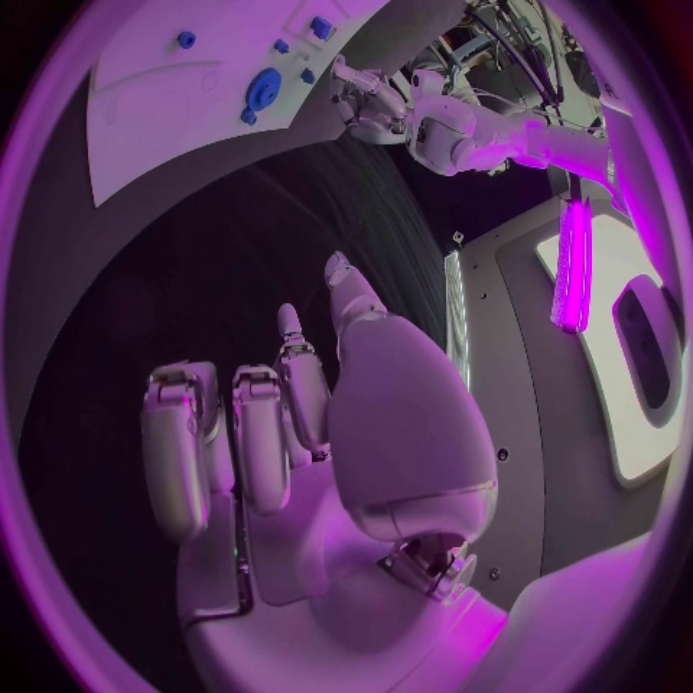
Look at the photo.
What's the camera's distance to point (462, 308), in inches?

75.4 inches.

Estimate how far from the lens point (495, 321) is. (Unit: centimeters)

148.8 centimeters.

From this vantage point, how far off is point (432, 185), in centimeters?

219.6 centimeters.

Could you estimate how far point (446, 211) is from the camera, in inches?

91.7 inches.

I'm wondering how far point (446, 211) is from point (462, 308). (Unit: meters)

1.310 meters.

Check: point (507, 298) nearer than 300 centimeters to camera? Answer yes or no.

Yes.

